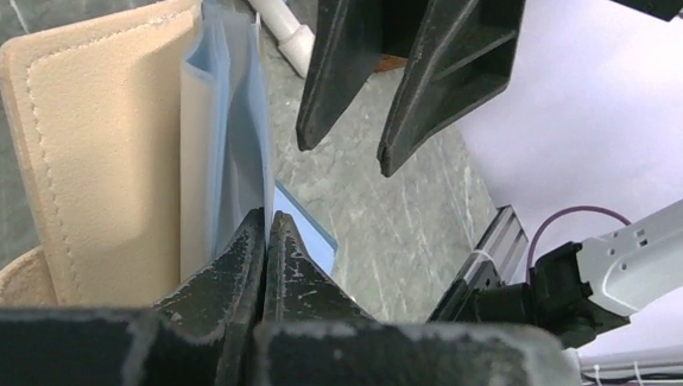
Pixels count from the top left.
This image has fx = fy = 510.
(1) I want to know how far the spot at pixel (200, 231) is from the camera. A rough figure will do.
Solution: around 124 millimetres
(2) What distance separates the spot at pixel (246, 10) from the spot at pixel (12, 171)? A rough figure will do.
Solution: around 268 millimetres
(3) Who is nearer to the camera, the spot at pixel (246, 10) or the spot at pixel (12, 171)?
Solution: the spot at pixel (12, 171)
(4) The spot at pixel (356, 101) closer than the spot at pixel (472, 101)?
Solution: no
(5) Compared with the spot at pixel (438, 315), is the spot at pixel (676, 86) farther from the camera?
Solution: yes
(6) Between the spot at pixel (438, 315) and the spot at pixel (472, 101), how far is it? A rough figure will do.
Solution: around 390 millimetres
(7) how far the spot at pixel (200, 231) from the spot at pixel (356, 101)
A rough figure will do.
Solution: around 457 millimetres
